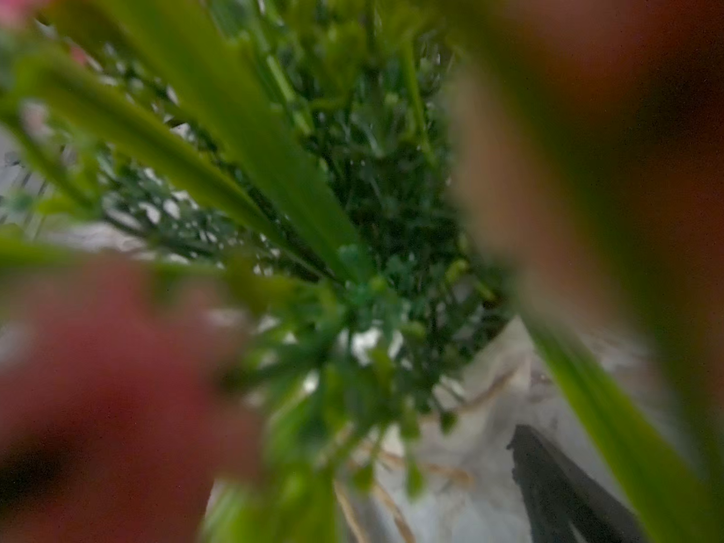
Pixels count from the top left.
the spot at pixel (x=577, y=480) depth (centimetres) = 7.0
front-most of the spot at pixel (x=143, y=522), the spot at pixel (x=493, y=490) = spot at pixel (x=143, y=522)
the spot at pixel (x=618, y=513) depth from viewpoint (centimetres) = 6.2
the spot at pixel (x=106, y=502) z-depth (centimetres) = 4.2
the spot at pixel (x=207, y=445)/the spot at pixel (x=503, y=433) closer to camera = spot at pixel (x=207, y=445)
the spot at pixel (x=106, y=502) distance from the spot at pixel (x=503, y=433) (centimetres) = 12.8
